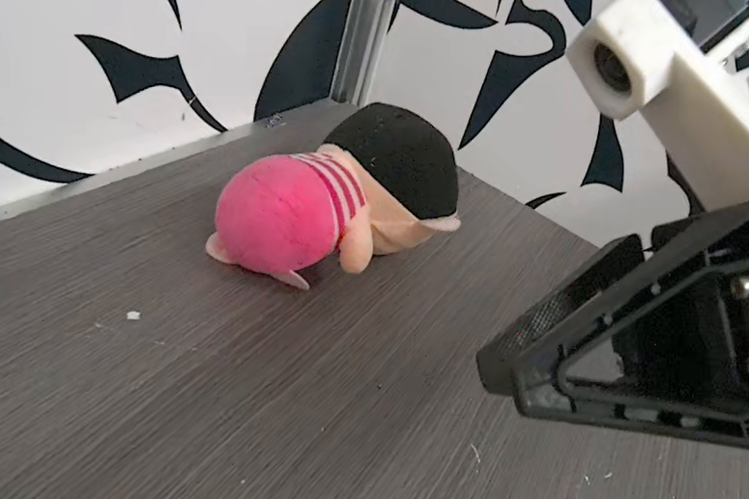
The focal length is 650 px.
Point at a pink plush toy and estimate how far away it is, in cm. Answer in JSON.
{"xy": [296, 209], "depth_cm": 40.5}
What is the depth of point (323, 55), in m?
0.711
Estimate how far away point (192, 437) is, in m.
0.328
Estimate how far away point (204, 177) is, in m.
0.509
